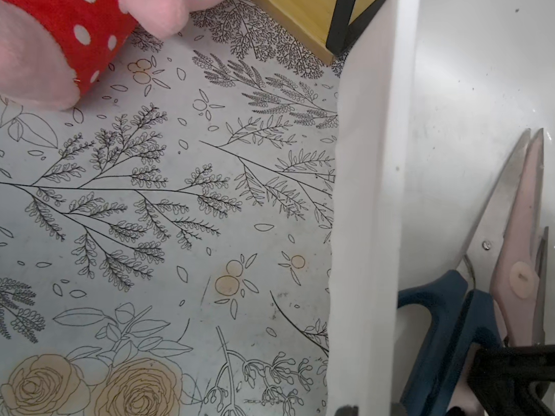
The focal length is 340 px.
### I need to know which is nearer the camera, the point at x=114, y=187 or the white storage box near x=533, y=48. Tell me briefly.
The white storage box near x=533, y=48, it seems.

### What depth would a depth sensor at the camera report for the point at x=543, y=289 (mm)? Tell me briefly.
Close to 128 mm.

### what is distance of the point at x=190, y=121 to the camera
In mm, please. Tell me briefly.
Somewhere near 237 mm.

